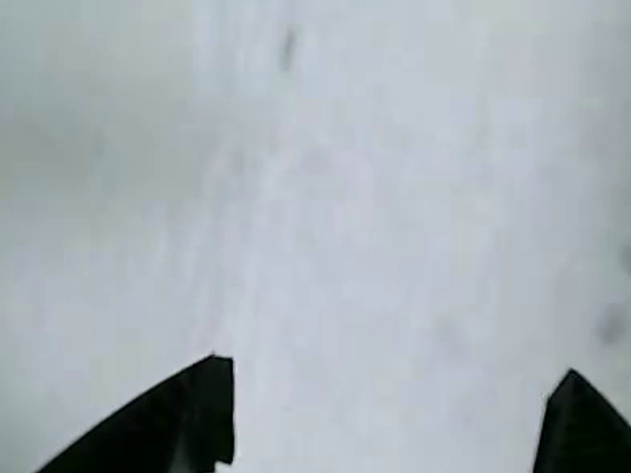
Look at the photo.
What is the true 3D distance from the surface at x=630, y=286 to the surface at x=175, y=343? -> Somewhere around 140 millimeters.
Depth of the surface at x=175, y=343 from the viewer? -> 227 millimeters from the camera.
If you stretched a string from the surface at x=276, y=340 straight to the surface at x=437, y=435, how long would it be? -> I get 58 millimeters.
How far would I have to move to get from the surface at x=154, y=282 to the surface at x=525, y=32 in a straight line? -> That's roughly 137 millimeters.
